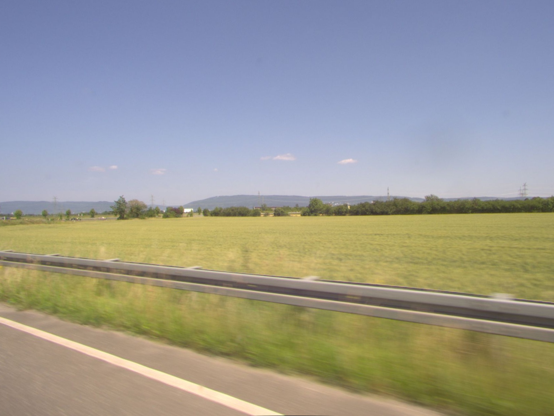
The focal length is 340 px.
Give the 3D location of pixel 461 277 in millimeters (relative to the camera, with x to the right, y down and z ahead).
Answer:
(6088, 2223, 10970)

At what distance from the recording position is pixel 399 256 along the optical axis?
692 inches

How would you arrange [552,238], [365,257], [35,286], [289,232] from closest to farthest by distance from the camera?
1. [35,286]
2. [365,257]
3. [552,238]
4. [289,232]

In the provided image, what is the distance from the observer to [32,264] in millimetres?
6877

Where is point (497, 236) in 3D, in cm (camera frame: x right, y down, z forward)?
(1789, 225, 2692)

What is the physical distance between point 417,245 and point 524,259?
7026mm

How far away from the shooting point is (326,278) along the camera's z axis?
11.0m

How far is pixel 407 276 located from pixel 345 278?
2209 mm

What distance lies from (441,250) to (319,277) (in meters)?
11.1

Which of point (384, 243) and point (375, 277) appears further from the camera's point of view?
point (384, 243)

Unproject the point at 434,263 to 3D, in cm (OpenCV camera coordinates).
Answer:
(712, 240, 1501)

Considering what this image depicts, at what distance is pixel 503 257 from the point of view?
16366 millimetres

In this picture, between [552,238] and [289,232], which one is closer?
[552,238]

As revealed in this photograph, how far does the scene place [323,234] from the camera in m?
34.3

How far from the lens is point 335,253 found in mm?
19468

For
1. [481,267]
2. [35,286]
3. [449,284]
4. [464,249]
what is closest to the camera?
[35,286]

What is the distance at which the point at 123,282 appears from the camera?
611 cm

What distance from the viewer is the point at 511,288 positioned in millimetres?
9228

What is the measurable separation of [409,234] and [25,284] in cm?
3057

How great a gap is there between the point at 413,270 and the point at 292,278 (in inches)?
200

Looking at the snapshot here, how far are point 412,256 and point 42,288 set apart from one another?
16447 millimetres

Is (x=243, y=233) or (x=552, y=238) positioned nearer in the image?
(x=552, y=238)

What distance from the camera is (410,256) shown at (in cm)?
1786
